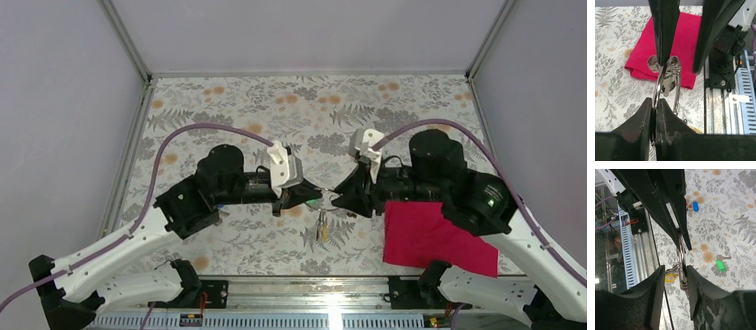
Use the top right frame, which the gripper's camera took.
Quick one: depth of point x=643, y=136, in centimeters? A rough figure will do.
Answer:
7 cm.
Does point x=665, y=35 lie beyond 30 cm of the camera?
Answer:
Nope.
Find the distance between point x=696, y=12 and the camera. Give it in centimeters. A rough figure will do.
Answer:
66 cm.
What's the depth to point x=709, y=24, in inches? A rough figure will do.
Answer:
4 in.
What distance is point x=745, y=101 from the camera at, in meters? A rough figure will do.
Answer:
0.48 m.
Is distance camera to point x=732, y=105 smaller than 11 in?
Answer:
Nope.
